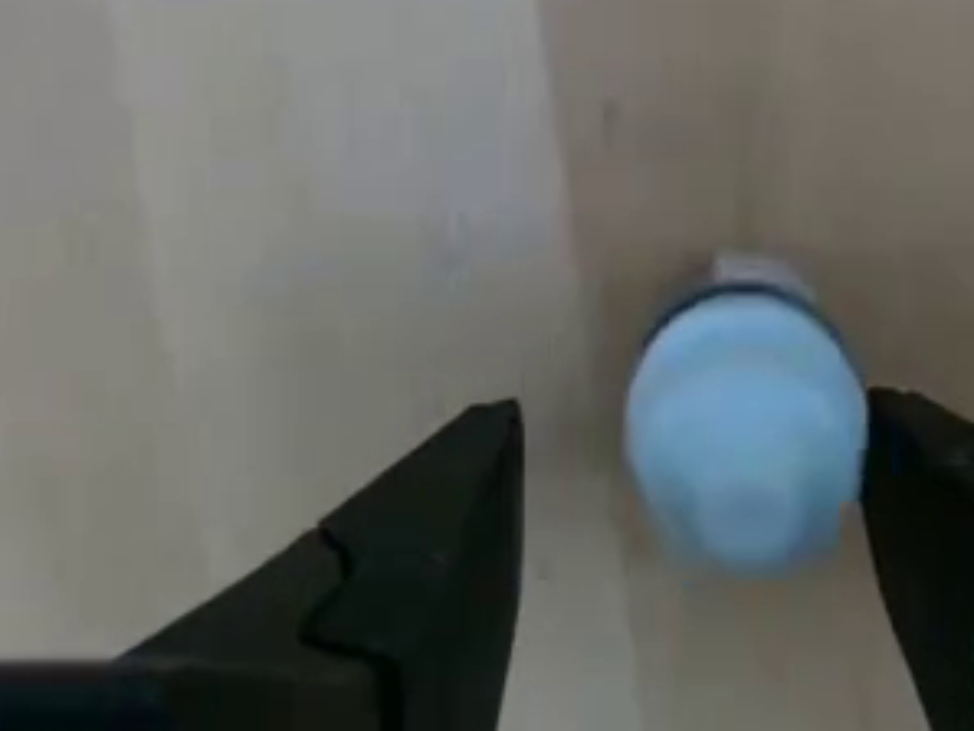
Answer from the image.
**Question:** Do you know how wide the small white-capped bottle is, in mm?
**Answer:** 19

